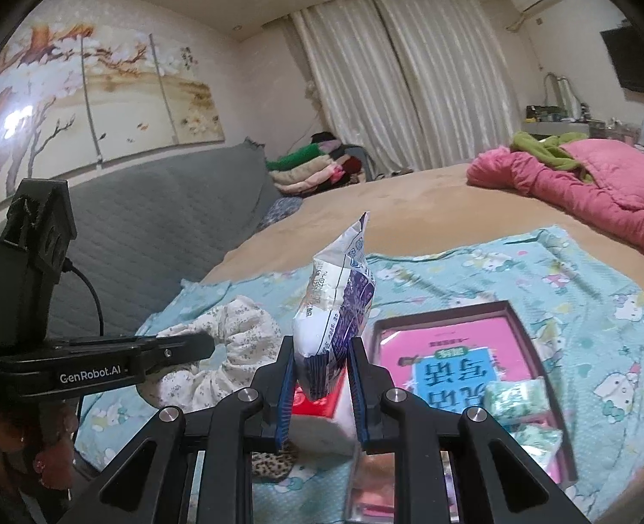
Based on this photo, what's the distance between the spot at (418, 259) and the spot at (497, 88)? Measure in meters. Format: JSON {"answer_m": 2.943}
In this picture, how far from the camera is the spot at (418, 259)? Measure in meters. Format: JSON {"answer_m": 0.609}
Of the spot at (337, 303) and the spot at (393, 444), which is a longer way from the camera? Format: JSON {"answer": "spot at (337, 303)"}
Tell me the distance from the camera to the spot at (452, 418). Measure in meters. Format: JSON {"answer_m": 0.064}
